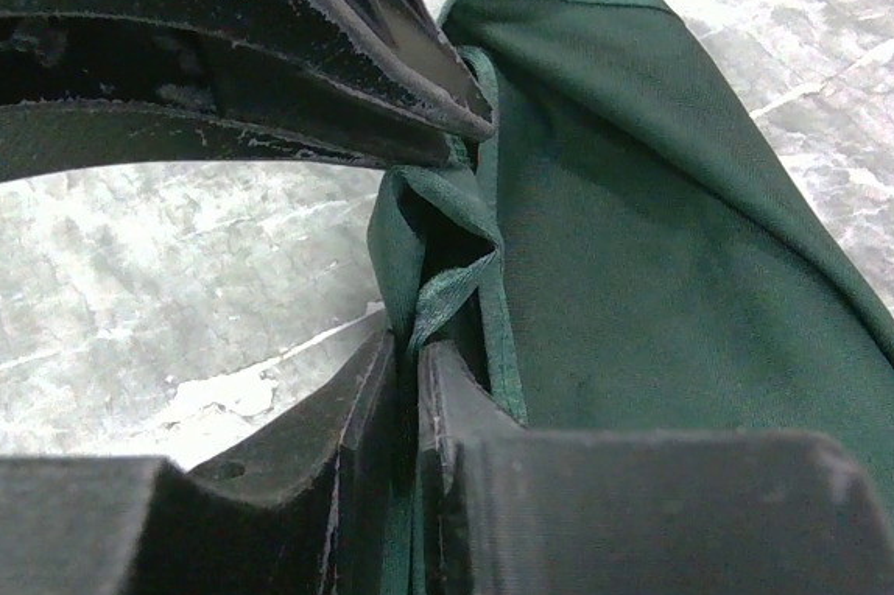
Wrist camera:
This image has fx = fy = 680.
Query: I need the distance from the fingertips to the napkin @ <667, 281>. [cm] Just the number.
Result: 7.2
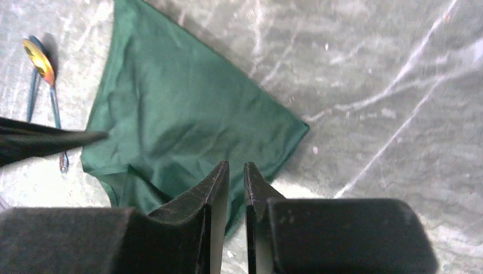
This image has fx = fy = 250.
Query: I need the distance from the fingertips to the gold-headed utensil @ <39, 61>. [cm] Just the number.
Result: 39.8
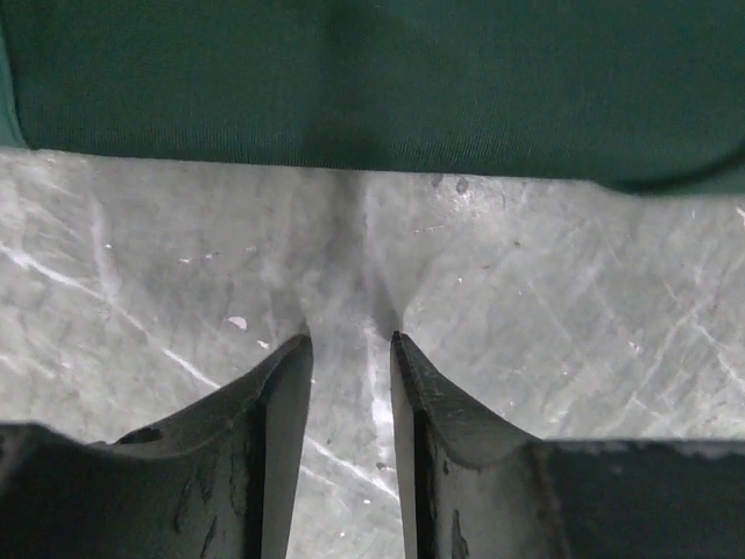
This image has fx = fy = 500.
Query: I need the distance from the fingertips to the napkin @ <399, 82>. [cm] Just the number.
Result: 7.4
